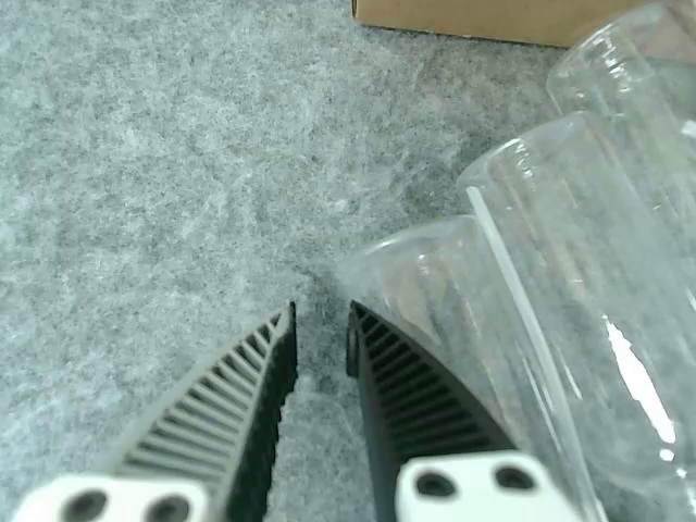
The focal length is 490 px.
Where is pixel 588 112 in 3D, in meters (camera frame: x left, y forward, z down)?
(-0.091, 0.185, -0.056)

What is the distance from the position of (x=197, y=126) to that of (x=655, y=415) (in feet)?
0.61

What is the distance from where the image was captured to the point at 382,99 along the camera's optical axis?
0.629 feet

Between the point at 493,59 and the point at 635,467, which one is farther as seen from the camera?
the point at 493,59

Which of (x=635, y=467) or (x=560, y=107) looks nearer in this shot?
(x=635, y=467)

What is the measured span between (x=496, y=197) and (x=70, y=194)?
15.3 cm

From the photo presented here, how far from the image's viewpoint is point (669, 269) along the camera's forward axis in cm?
16.6

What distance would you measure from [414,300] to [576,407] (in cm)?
6.0

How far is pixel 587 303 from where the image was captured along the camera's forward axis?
16.3 centimetres

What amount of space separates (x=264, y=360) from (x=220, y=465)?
0.03 metres

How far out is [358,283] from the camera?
0.17m

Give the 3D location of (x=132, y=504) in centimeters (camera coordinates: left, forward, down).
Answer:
(3.0, 6.8, 3.3)

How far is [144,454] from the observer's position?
8.4 cm

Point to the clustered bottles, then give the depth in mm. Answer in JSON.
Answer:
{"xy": [564, 250], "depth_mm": 169}

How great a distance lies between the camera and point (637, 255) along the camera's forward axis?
167 millimetres

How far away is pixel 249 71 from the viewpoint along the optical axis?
0.19 meters

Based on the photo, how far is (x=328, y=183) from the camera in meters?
0.18
